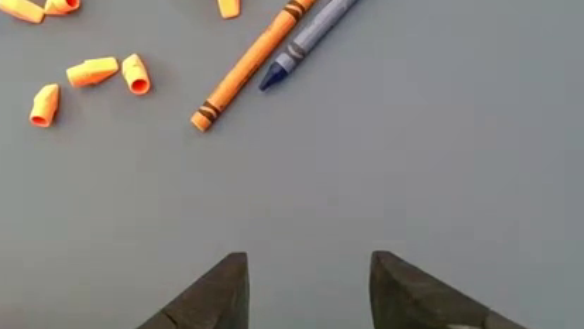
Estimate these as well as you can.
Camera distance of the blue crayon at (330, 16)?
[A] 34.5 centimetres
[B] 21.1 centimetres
[B] 21.1 centimetres
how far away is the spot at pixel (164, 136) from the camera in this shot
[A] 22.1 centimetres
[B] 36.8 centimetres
[A] 22.1 centimetres
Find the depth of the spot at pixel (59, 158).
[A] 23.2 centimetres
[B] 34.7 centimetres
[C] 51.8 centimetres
[A] 23.2 centimetres
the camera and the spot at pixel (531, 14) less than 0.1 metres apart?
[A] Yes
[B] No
[B] No
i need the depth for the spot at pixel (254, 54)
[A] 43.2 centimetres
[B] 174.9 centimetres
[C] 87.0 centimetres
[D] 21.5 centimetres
[D] 21.5 centimetres
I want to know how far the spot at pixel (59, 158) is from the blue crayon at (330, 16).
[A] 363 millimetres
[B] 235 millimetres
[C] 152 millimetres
[C] 152 millimetres
